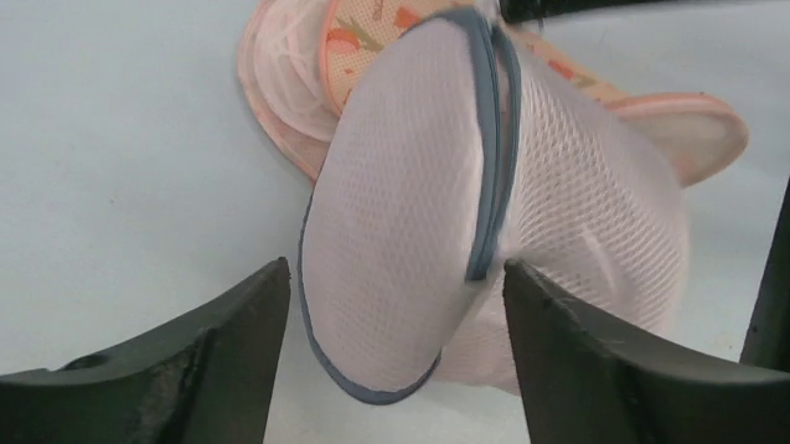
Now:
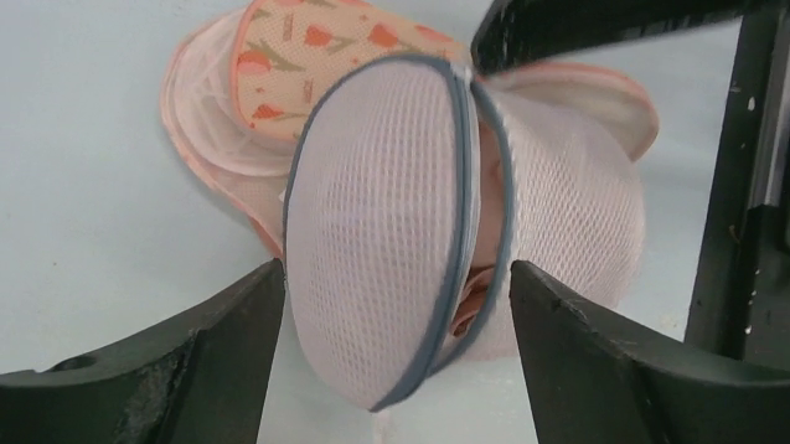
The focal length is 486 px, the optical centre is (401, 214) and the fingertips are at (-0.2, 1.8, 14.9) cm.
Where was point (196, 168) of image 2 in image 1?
[266, 124]
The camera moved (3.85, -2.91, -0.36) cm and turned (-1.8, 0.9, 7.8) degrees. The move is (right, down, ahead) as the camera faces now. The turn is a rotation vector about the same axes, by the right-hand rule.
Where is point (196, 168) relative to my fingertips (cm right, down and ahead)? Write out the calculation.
Same point in image 1: (266, 124)
Lens distortion: small
Without the rotation = (266, 124) rotated by (1.8, -0.9, -7.8) degrees = (245, 128)
Parallax in x = 245 - 196 = 49 px
Pixels from centre = 245 - 401 = -156 px
Depth = (focal length × move right - pixels from centre × move ahead) / parallax = (486 × 3.85 - (-156) × (-0.36)) / 49 = (1871.1 - 56.16) / 49 = 1814.94 / 49 = 37.0 cm
Right of the camera = (x - centre x) × depth / focal length = (196 - 401) × 37.0 / 486 = -15.6 cm
Down from the camera = (y - centre y) × depth / focal length = (168 - 214) × 37.0 / 486 = -3.5 cm
Offset = (right, down, depth) - fingertips = (-15.6, -3.5, 37.0) - (-0.2, 1.8, 14.9) = (-15.4, -5.3, 22.1) cm
If I closed now, would that point be between the fingertips? no
